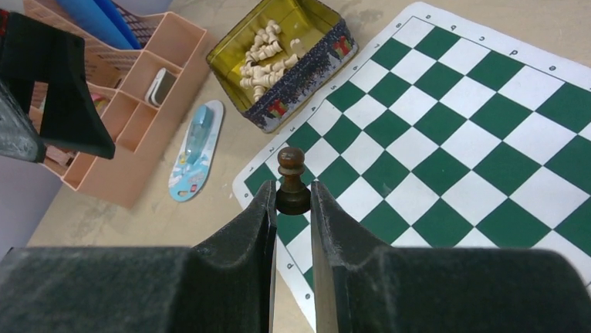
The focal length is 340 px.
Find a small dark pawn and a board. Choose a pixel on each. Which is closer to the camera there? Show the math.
Small dark pawn: at (292, 195), depth ≈ 13.7 cm
Board: at (456, 136), depth ≈ 31.8 cm
Comparison: 13.7 < 31.8
Answer: small dark pawn
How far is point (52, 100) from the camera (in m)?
0.290
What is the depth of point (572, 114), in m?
0.276
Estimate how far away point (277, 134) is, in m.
0.442
